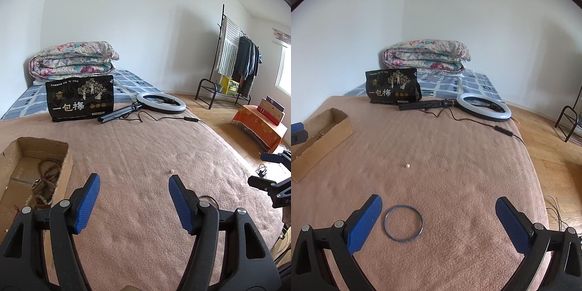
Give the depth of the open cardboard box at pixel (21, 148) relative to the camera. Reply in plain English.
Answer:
Looks like 247 mm.
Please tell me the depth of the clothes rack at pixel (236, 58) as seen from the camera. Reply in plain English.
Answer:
1507 mm or so.
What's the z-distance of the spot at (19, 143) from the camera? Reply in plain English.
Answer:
Its depth is about 238 mm.
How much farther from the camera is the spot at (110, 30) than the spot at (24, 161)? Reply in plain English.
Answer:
853 mm farther.
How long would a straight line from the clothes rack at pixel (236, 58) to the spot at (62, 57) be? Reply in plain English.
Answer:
It comes to 2332 mm.
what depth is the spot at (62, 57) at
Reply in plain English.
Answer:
Roughly 748 mm from the viewpoint.
